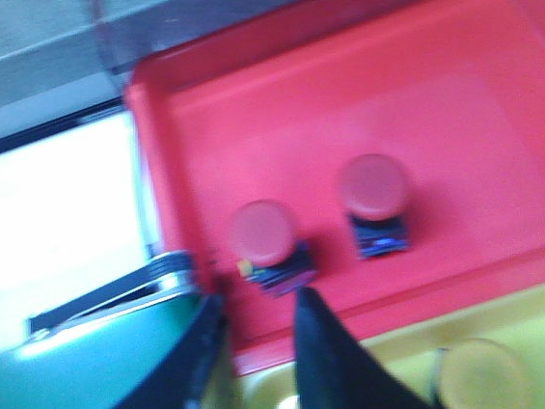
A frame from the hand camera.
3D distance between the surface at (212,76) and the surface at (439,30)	18 centimetres
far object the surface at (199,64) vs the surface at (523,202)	The surface at (199,64)
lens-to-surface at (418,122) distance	35 centimetres
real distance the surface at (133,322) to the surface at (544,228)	25 centimetres
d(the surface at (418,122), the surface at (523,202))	9 centimetres
